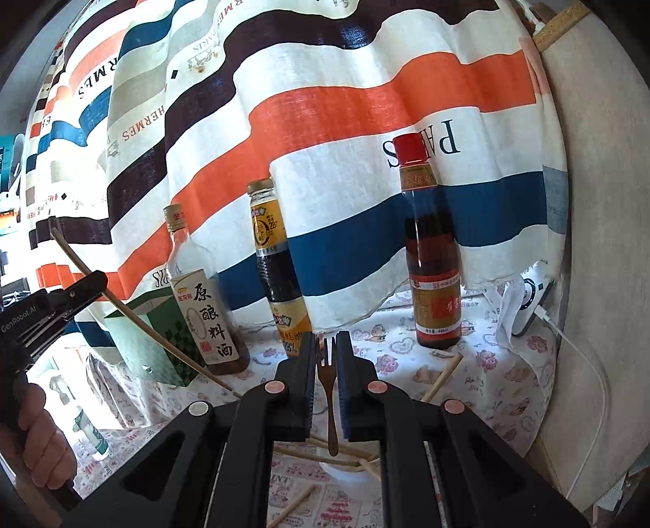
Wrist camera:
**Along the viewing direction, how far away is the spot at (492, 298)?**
The estimated depth of the spot at (492, 298) from the camera is 11.6 inches.

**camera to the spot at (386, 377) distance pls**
Along the camera's viewing axis, the spot at (386, 377) is 10.6 inches out.

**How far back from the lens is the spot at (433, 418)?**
From the lens, the spot at (433, 418) is about 2.5 inches away.

